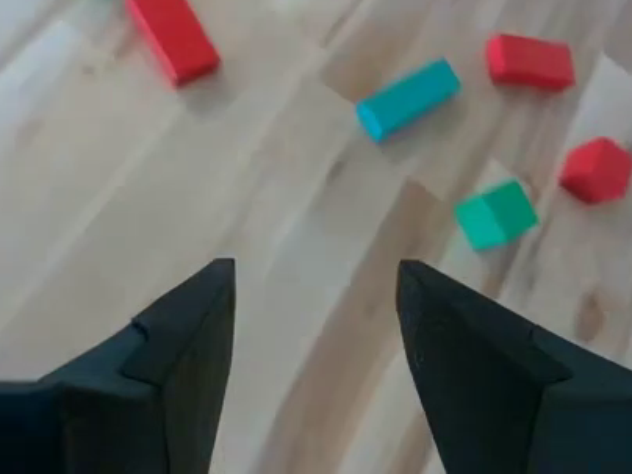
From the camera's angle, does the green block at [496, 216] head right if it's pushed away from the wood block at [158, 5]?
yes

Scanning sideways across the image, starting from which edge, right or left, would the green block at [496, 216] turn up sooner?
right

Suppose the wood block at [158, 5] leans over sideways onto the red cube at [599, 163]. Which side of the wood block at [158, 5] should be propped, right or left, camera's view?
right

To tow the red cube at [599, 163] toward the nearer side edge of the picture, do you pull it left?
no

